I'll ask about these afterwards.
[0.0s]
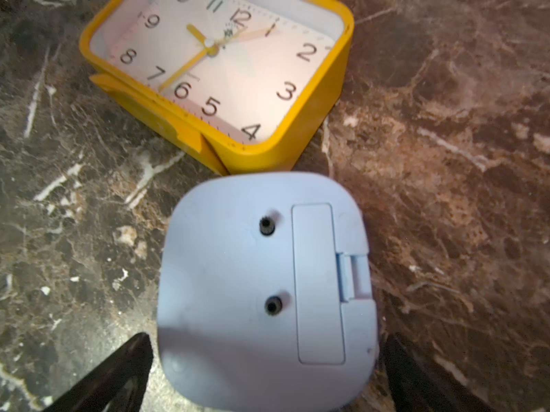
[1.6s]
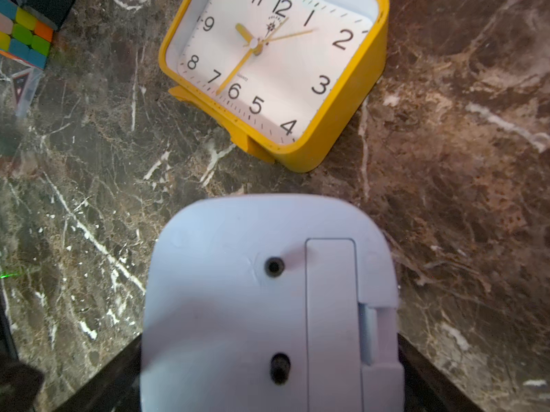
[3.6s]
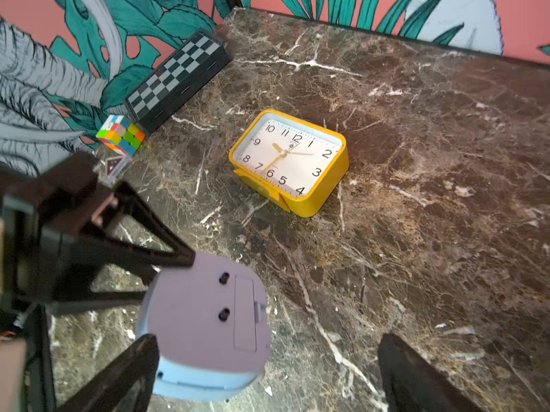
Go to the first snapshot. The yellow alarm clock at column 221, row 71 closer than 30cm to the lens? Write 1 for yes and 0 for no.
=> 1
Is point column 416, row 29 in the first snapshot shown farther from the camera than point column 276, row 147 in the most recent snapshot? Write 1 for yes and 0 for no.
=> 0
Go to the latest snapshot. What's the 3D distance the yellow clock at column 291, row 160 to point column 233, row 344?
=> roughly 21.7cm
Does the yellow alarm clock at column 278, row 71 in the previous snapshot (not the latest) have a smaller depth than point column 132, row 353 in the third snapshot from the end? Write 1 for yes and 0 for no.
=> 0
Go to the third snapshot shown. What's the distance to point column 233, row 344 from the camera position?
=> roughly 15.0cm
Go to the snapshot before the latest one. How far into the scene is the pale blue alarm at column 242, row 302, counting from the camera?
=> roughly 7.8cm
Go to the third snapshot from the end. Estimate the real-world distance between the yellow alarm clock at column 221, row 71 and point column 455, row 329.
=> roughly 18.2cm
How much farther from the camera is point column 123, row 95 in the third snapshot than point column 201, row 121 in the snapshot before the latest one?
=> 38.1cm
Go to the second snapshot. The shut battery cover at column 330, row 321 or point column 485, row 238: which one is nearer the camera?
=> the shut battery cover at column 330, row 321
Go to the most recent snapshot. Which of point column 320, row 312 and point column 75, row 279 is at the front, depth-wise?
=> point column 75, row 279
